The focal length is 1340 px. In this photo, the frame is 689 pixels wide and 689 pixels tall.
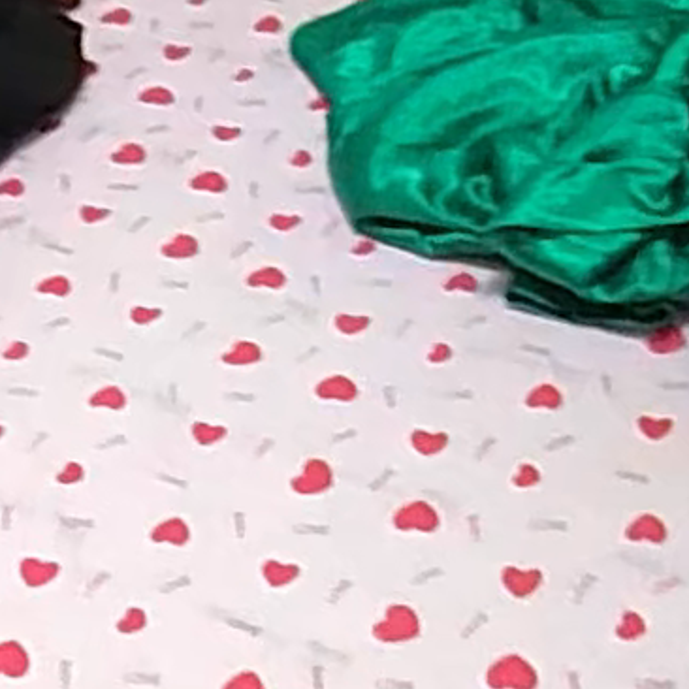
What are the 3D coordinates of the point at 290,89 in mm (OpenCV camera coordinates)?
(-36, -171, 914)

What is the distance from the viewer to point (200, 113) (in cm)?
90.2

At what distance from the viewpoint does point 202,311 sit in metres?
0.781

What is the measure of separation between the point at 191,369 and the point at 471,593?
0.207 m

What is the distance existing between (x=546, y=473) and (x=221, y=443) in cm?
17.2

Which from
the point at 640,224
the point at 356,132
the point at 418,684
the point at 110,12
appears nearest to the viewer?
the point at 418,684

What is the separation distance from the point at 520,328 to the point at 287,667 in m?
0.240

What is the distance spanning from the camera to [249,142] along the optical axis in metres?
0.885

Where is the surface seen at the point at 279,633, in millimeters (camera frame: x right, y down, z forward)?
(-31, 138, 634)

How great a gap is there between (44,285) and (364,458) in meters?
0.233

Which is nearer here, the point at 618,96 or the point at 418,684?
the point at 418,684

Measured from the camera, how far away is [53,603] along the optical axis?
0.658 m

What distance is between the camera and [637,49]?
830mm

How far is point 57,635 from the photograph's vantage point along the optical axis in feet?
2.115

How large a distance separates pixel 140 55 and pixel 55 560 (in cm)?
41.0

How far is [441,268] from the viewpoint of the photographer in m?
0.784

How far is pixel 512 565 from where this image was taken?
65.1 cm

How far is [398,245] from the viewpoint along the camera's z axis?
0.797 meters

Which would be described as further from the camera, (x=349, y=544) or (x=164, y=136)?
(x=164, y=136)

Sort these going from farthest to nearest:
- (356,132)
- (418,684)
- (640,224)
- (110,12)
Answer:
(110,12) → (356,132) → (640,224) → (418,684)

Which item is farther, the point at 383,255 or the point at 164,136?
the point at 164,136

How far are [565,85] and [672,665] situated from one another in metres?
0.369

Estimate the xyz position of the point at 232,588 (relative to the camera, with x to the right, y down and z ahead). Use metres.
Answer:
(-0.055, 0.119, 0.650)
